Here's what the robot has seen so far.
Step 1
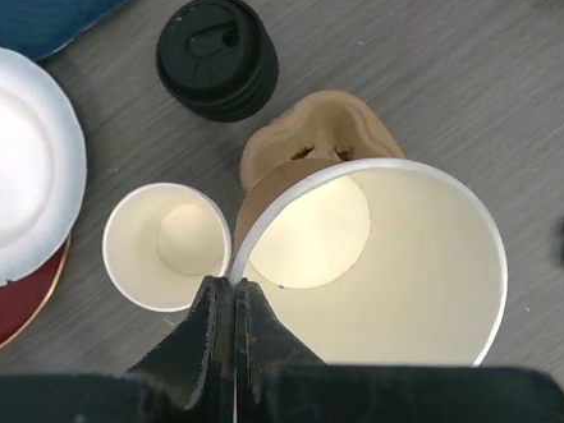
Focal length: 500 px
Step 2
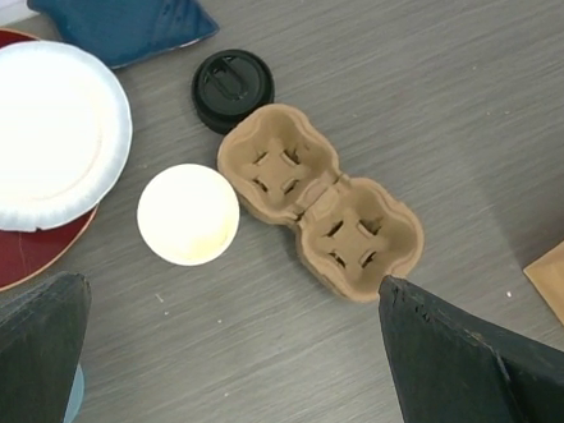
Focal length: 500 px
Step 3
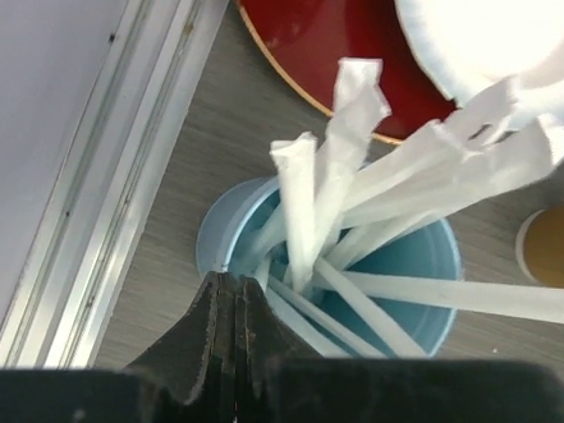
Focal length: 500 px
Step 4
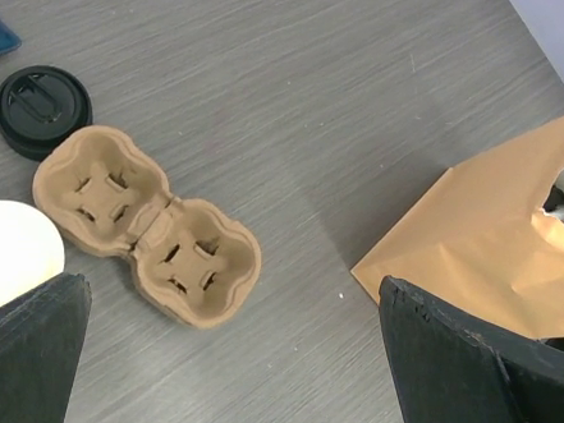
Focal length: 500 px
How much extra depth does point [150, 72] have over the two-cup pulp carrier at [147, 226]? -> around 11.2 cm
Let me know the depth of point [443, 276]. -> around 45.9 cm
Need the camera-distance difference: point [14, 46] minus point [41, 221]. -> around 9.8 cm
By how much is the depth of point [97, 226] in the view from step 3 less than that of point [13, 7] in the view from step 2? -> 22.0 cm
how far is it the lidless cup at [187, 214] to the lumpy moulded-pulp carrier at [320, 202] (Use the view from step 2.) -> around 12.8 cm
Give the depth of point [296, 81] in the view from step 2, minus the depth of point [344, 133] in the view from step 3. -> 41.7 cm
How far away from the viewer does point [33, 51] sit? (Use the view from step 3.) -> around 23.4 cm
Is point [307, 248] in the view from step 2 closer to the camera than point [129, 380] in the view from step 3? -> no
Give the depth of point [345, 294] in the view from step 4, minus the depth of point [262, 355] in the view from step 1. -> 48.6 cm
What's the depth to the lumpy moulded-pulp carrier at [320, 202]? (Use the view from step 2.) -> around 48.1 cm
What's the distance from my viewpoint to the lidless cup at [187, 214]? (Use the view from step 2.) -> around 43.2 cm
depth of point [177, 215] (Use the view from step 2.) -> around 43.0 cm
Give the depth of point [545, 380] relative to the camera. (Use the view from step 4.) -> around 7.3 cm
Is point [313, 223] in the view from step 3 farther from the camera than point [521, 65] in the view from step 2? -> no
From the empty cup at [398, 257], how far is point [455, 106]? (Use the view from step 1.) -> around 27.5 cm
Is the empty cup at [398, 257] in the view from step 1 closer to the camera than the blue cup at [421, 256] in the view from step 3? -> yes
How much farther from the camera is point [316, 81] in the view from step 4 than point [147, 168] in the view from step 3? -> 27.5 cm
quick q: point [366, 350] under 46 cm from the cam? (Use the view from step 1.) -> yes
